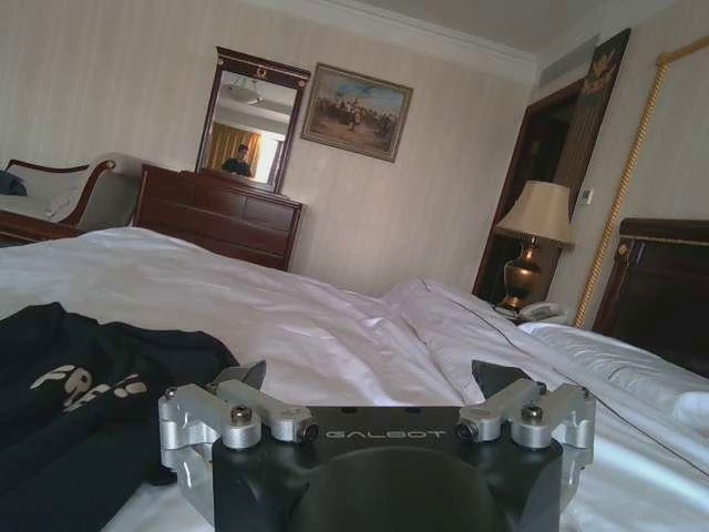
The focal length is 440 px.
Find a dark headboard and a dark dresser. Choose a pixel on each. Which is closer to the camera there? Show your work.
Dark headboard: pixel (654, 309), depth ≈ 168.3 cm
Dark dresser: pixel (235, 221), depth ≈ 314.4 cm
Depths: 168.3 < 314.4
Closer: dark headboard
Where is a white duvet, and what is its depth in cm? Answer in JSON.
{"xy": [336, 348], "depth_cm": 88.5}
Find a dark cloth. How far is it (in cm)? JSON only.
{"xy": [82, 381], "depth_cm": 53.0}
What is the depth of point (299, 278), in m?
1.673
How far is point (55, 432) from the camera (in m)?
0.414
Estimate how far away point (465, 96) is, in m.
3.552
